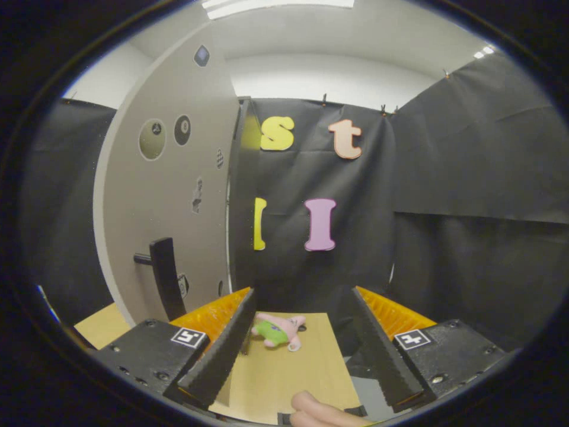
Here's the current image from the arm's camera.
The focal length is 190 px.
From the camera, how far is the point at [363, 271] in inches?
37.9
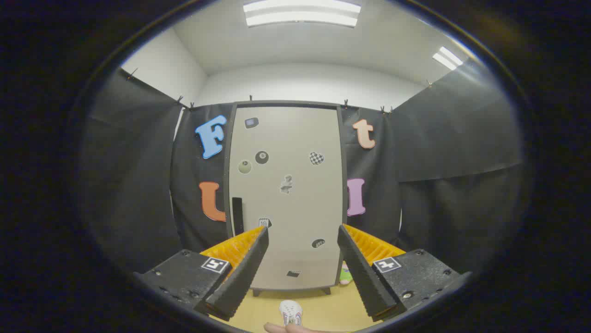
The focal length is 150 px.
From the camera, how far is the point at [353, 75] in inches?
56.5
